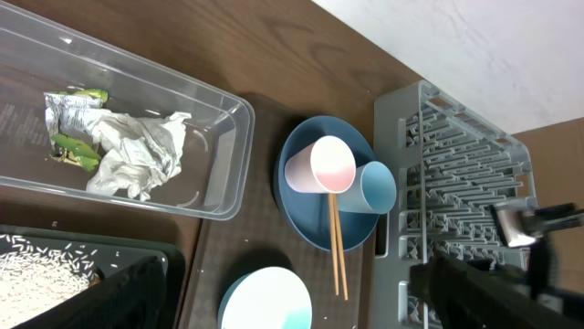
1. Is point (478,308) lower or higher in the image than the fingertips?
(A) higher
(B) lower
(B) lower
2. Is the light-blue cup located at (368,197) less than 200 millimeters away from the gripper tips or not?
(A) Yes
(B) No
(B) No
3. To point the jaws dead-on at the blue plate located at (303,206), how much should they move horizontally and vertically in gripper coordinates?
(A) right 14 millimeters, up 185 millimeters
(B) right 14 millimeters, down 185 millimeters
(B) right 14 millimeters, down 185 millimeters
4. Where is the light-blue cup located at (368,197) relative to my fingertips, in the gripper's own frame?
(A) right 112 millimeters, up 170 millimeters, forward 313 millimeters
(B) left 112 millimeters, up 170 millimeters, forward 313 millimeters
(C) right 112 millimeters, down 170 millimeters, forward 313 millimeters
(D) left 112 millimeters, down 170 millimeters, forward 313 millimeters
(C) right 112 millimeters, down 170 millimeters, forward 313 millimeters
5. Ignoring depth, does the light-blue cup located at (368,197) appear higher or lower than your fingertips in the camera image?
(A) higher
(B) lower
(A) higher
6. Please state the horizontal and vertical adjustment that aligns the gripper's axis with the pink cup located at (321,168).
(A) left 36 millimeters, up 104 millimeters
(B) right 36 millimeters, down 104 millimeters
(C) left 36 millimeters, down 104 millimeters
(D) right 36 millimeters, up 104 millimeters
(B) right 36 millimeters, down 104 millimeters
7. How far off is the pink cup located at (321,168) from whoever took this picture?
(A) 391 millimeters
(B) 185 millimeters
(A) 391 millimeters
